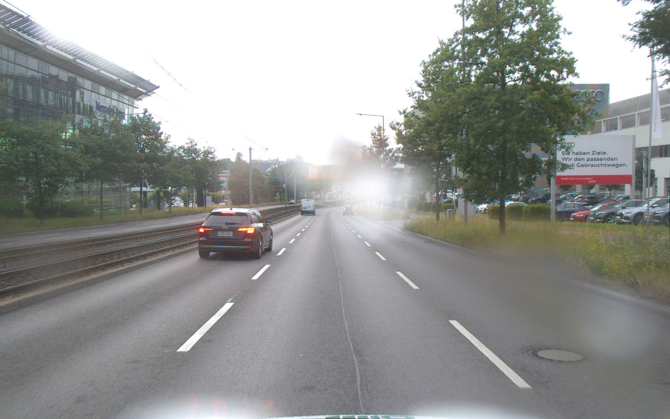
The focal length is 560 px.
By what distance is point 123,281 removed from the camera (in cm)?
1124

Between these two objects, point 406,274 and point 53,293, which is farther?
point 406,274

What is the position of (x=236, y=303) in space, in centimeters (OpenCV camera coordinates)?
(-164, 148, 894)

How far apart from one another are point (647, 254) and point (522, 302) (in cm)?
377

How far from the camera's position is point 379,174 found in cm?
6984

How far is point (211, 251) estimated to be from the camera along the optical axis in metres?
15.0

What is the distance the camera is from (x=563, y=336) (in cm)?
686

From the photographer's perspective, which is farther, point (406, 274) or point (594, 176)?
point (594, 176)

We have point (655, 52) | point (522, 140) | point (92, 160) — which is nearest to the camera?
point (655, 52)

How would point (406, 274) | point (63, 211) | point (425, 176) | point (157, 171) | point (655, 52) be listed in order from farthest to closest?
1. point (157, 171)
2. point (63, 211)
3. point (425, 176)
4. point (406, 274)
5. point (655, 52)

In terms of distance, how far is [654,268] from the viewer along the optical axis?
10.2 metres

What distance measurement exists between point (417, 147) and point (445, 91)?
1086cm

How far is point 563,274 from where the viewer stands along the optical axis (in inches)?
480

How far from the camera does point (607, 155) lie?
4175cm

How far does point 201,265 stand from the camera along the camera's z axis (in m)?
14.5

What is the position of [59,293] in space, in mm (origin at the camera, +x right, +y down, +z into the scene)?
(-4668, 1376, 9365)

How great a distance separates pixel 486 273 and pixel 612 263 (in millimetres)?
2797

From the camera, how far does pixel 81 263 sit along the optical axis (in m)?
15.9

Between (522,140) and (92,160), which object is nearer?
(522,140)

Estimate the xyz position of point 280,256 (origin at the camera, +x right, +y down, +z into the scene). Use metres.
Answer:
(-1.88, 1.50, 17.66)

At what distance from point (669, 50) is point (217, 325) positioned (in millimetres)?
7661

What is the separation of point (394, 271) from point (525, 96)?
879cm

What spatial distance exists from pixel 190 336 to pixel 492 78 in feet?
57.5
